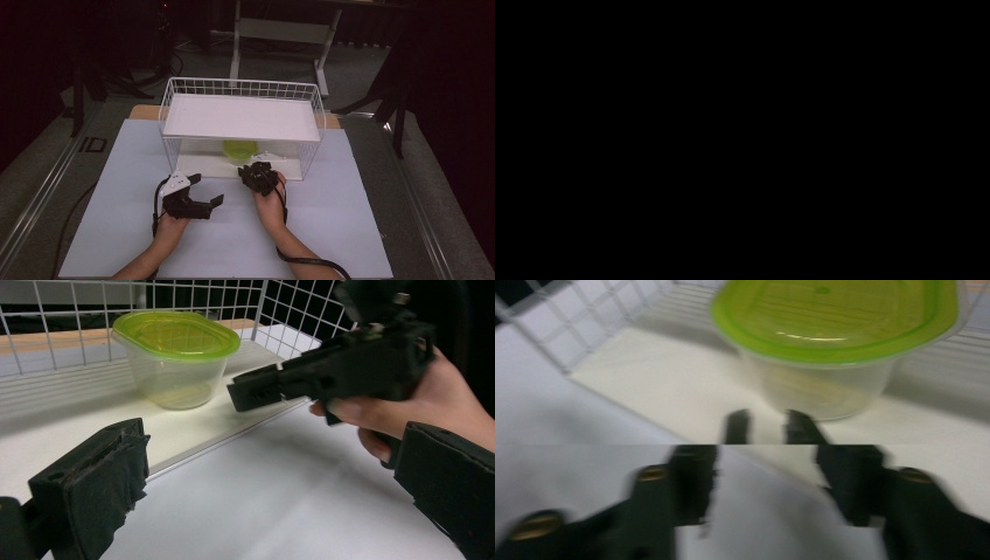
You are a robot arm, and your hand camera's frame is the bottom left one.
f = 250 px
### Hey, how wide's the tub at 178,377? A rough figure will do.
The span of the tub at 178,377 from edge to edge is 97 mm.

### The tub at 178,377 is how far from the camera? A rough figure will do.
From the look of it, the tub at 178,377 is 209 mm from the camera.

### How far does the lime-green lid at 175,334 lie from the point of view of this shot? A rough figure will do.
The camera is separated from the lime-green lid at 175,334 by 253 mm.

